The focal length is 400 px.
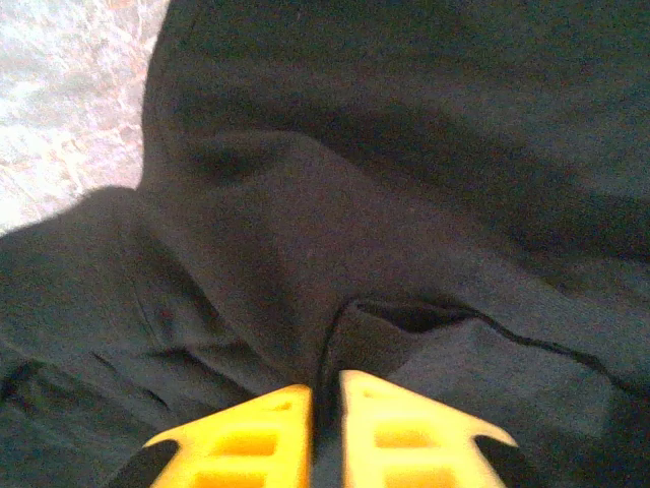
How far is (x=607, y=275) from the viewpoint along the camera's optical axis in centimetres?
13.3

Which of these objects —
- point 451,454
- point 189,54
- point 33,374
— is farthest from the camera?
point 33,374

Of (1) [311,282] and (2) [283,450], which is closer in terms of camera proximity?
(2) [283,450]

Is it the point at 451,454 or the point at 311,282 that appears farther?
the point at 311,282

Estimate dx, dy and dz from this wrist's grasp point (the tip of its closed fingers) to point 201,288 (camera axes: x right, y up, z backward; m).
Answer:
(-0.041, 0.020, -0.040)

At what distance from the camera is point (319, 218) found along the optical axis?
13.0 cm

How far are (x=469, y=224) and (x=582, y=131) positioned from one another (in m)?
0.045

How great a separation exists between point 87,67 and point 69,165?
36 mm

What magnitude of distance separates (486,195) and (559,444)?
97 millimetres

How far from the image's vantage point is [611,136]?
4.94 inches

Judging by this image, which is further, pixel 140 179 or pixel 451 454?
pixel 140 179

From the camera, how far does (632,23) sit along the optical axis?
119mm

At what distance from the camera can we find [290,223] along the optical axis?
0.129 metres

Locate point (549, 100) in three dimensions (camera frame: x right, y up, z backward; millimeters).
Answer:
(71, 45, -123)

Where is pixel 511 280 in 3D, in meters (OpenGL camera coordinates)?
(0.063, -0.012, -0.132)

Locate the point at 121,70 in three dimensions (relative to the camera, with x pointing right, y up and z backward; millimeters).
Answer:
(-69, 60, -137)

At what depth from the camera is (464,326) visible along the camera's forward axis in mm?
132

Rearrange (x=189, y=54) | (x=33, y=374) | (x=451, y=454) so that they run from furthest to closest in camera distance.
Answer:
1. (x=33, y=374)
2. (x=189, y=54)
3. (x=451, y=454)

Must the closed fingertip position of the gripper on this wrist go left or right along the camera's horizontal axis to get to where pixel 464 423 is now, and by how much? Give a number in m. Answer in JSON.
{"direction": "right", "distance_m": 0.023}

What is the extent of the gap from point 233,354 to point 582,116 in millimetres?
141

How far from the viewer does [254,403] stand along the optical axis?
79 millimetres

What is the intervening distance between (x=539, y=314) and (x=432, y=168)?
0.201 ft

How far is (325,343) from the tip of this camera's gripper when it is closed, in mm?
36

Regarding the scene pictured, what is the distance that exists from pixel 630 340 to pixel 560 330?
0.072 ft

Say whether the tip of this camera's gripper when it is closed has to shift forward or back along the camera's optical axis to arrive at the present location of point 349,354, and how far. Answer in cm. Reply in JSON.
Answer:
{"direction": "forward", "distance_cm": 3.4}

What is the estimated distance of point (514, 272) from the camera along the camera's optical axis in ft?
0.430

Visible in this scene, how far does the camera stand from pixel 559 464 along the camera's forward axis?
149 millimetres
